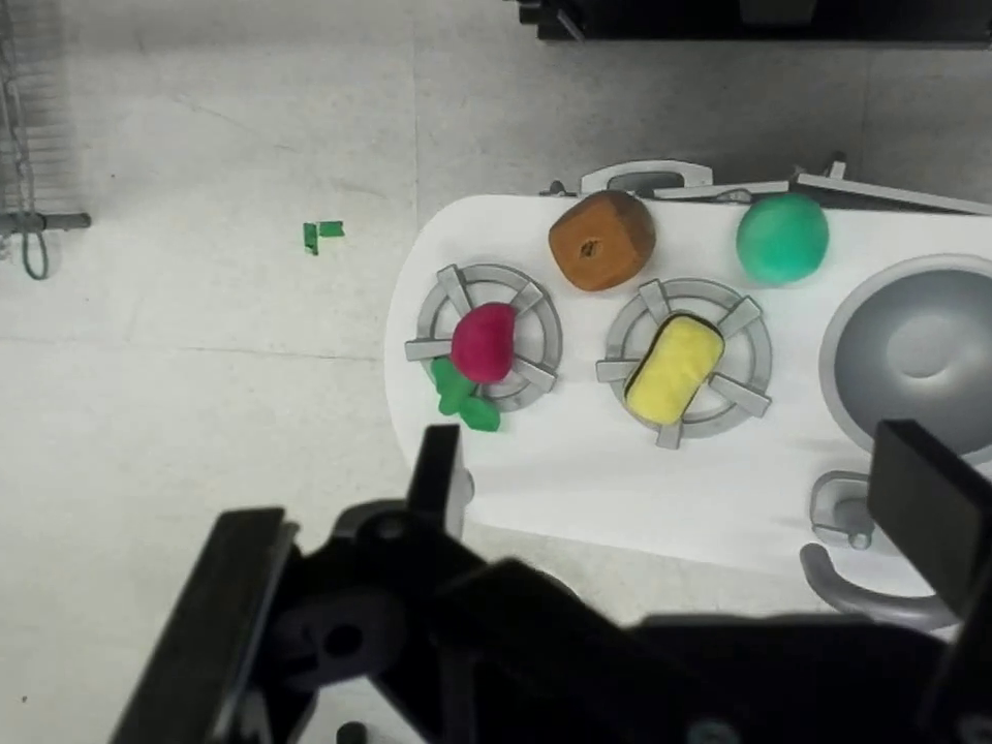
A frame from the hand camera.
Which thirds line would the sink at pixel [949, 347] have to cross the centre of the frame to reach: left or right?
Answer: left
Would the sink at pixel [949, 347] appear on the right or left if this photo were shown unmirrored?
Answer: right
